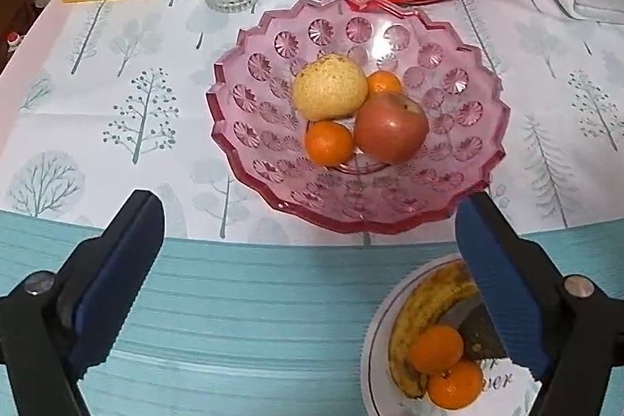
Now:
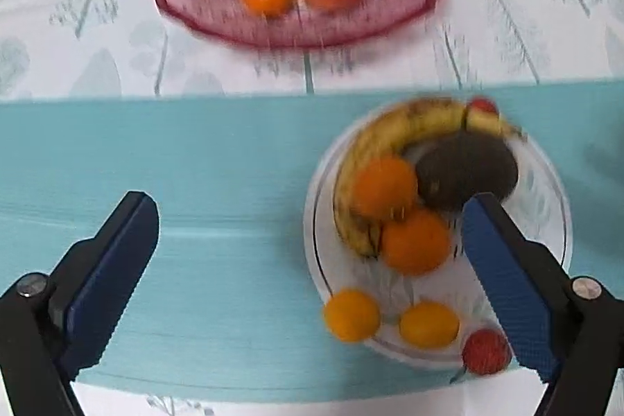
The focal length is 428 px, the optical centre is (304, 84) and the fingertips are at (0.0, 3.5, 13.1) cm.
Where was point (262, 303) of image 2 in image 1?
out of view
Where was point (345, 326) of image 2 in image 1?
out of view
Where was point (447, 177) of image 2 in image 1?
[488, 336]
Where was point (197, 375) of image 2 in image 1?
out of view
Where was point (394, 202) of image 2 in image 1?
[445, 365]
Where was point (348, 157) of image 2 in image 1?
[403, 312]
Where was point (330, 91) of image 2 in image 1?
[385, 243]
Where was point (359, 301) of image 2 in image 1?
out of view
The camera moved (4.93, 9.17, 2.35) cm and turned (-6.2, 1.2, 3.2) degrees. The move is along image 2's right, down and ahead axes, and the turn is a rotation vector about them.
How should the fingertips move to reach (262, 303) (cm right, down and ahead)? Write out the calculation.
Same point in image 1: out of view, so can't triangulate
Depth by eye ≈ 24.7 cm
Right of the camera ≈ -2.7 cm
Down from the camera ≈ 14.0 cm
From the fingertips = (right, down, depth) - fingertips = (-2.7, 14.0, 24.7) - (0.0, 3.5, 13.1) = (-2.7, 10.5, 11.6) cm
If I closed now, would that point be between the fingertips? no
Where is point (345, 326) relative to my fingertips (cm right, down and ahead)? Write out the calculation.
Same point in image 1: out of view, so can't triangulate
Depth by eye ≈ 21.6 cm
Right of the camera ≈ 2.3 cm
Down from the camera ≈ 13.9 cm
From the fingertips = (right, down, depth) - fingertips = (2.3, 13.9, 21.6) - (0.0, 3.5, 13.1) = (2.3, 10.4, 8.5) cm
If I closed now, would that point be between the fingertips? no
